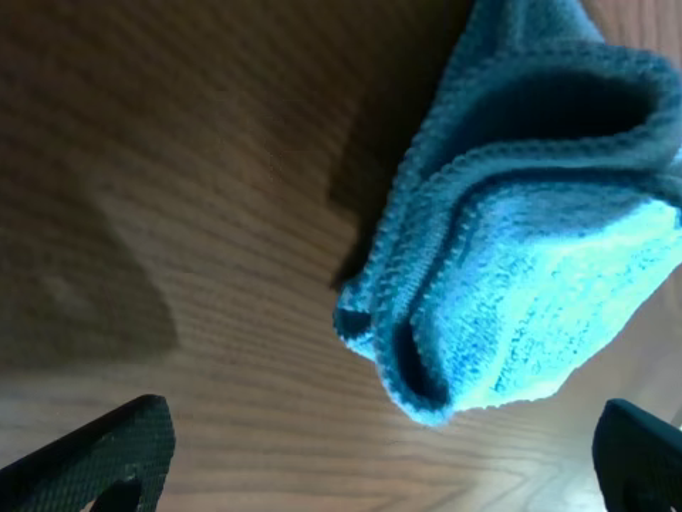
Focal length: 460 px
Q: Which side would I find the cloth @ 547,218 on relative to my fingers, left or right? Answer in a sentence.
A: With respect to the fingers, the cloth @ 547,218 is located on the right.
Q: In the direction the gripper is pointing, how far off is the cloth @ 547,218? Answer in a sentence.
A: Moving straight along its axis, the tool tip reaches the level of the cloth @ 547,218 after 2.7 centimetres.
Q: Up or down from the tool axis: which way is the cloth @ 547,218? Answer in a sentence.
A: In gripper coordinates, pointing straight at the cloth @ 547,218 requires the gripper to move up.
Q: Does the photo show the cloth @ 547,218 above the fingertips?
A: Yes.
